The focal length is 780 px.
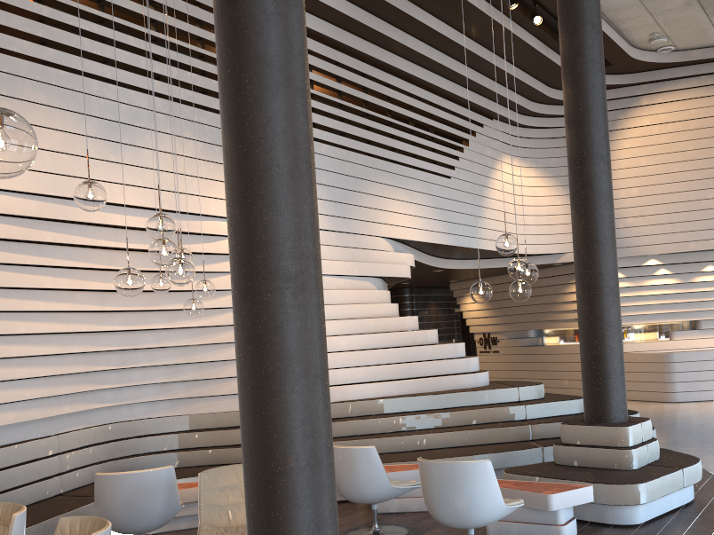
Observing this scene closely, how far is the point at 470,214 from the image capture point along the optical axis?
12.7 m

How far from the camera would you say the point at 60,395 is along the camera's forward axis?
7084 millimetres

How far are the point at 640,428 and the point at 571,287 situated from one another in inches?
366

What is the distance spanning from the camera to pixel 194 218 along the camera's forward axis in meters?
7.68

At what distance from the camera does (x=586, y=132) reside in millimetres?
6849

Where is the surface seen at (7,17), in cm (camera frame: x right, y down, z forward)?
(-266, -190, 624)

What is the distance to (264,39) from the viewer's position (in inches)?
124

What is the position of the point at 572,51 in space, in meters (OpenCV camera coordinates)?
(1.89, -1.88, 6.95)

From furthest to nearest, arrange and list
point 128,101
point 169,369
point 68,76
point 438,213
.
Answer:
point 438,213, point 169,369, point 128,101, point 68,76

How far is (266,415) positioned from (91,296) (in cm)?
443

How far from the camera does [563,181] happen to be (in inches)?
579

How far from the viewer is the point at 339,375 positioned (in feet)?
27.9

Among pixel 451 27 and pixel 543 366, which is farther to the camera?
pixel 543 366

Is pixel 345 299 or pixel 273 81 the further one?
pixel 345 299

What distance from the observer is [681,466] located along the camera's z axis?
6.32 metres

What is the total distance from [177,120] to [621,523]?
531 centimetres

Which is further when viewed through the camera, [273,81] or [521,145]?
[521,145]

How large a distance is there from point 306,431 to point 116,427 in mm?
5191

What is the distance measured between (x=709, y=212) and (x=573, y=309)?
322 cm

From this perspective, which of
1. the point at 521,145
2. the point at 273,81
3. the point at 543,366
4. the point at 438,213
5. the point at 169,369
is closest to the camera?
the point at 273,81

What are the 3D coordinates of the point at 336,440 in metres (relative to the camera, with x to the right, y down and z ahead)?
(-0.21, 1.77, 7.93)

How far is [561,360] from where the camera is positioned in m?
16.2

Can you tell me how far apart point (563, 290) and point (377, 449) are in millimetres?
8912
